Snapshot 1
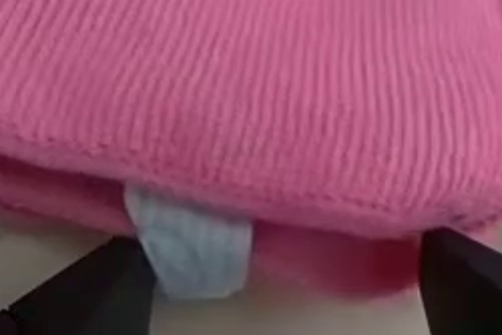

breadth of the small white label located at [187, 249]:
0.019 m
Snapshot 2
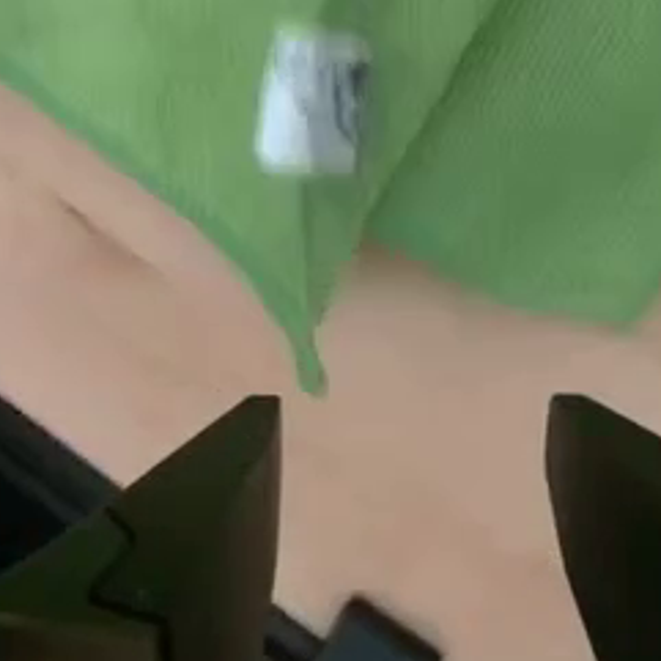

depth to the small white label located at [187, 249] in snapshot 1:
0.103 m
